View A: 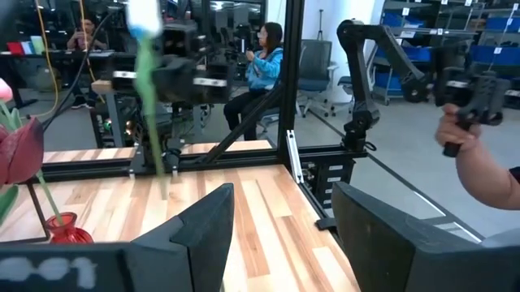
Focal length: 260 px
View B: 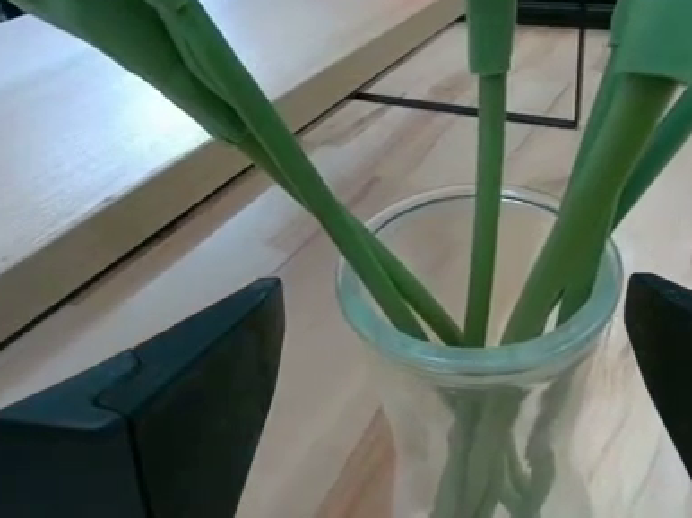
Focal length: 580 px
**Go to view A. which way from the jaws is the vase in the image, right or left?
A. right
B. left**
B. left

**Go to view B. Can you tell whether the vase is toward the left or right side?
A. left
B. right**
B. right

